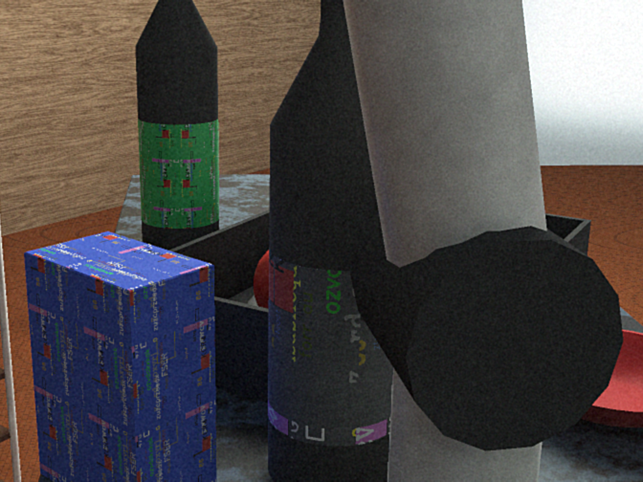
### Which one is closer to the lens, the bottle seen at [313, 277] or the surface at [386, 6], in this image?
surface at [386, 6]

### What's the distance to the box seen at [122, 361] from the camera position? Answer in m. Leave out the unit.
0.52

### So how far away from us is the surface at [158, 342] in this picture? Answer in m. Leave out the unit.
0.53

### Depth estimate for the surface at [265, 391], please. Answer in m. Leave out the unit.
0.71

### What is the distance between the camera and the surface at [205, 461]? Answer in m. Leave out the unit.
0.58

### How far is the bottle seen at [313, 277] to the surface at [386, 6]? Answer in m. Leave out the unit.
0.21

